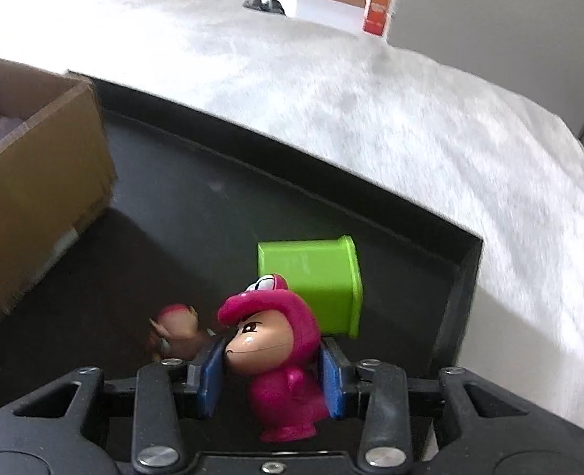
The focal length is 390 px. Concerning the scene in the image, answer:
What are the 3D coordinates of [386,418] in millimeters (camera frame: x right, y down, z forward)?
(19, 35, 68)

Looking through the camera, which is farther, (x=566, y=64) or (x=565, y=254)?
(x=566, y=64)

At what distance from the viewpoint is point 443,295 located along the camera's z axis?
256mm

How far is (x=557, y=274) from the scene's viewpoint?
0.962 ft

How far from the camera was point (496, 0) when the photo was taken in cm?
112.6

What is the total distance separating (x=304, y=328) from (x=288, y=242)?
0.14m

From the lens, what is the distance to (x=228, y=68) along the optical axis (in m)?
0.46

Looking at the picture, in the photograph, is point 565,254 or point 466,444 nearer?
point 466,444

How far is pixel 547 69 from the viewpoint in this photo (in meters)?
1.22

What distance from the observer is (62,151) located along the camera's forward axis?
18.9 centimetres

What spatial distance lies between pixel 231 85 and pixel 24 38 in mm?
453

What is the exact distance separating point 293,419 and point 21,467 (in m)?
0.09

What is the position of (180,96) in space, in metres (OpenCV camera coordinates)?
(-0.123, -0.159, 0.398)

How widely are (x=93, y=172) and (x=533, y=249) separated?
1.207ft

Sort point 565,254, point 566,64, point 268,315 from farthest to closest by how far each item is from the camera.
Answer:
point 566,64
point 565,254
point 268,315

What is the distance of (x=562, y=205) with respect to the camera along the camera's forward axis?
36.3 centimetres

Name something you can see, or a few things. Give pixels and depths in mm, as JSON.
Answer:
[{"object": "green cup", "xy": [315, 279], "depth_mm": 192}, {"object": "pink hooded figurine", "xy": [281, 362], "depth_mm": 125}, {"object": "black tray", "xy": [460, 269], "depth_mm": 266}, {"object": "small brown-and-red figurine", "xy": [177, 331], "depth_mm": 188}]

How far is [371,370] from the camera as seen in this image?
96 mm
